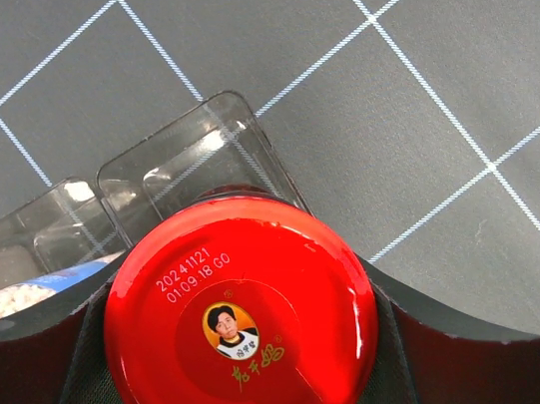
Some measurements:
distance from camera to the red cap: 8.8cm.
